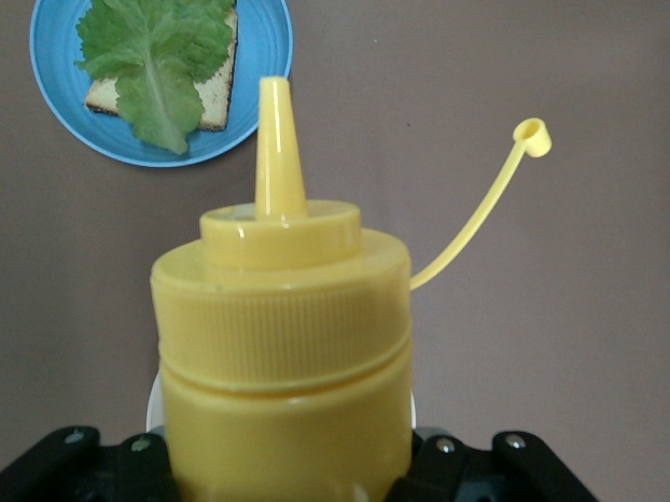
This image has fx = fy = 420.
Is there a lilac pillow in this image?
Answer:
no
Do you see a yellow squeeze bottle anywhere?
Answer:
yes
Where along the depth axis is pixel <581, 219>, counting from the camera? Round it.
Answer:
35 cm
